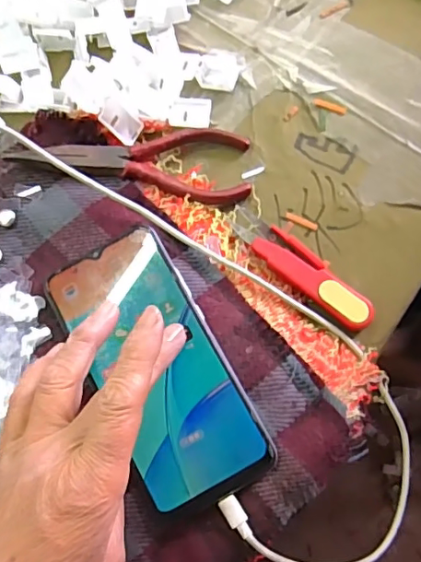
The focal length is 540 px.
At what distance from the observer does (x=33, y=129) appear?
37.0 cm

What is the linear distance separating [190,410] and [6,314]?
0.409ft

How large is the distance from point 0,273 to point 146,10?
205 mm

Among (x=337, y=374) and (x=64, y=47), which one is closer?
(x=337, y=374)

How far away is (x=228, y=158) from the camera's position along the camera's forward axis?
1.215ft

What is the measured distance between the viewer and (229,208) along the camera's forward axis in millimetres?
355

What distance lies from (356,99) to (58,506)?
1.022 ft

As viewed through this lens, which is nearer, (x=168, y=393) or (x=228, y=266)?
(x=168, y=393)

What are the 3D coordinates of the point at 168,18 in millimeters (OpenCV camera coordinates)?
(-29, -180, 391)

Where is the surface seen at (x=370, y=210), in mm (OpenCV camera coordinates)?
(104, -44, 348)

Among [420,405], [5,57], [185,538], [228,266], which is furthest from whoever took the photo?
[420,405]

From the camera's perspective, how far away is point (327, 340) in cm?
31.6

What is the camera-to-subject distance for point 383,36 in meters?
0.395

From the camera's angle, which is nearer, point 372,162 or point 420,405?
point 372,162

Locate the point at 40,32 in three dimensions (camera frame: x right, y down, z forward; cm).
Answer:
(-11.9, -17.3, 40.1)

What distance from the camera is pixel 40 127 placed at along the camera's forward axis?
0.371 metres

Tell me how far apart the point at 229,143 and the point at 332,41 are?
4.25 inches

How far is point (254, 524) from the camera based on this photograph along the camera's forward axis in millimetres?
279

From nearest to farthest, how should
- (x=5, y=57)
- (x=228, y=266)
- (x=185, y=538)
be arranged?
(x=185, y=538) < (x=228, y=266) < (x=5, y=57)

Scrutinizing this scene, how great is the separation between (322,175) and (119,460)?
230 mm

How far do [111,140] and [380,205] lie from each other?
181 mm

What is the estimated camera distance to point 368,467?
3.280 ft

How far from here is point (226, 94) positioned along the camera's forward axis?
38.7cm
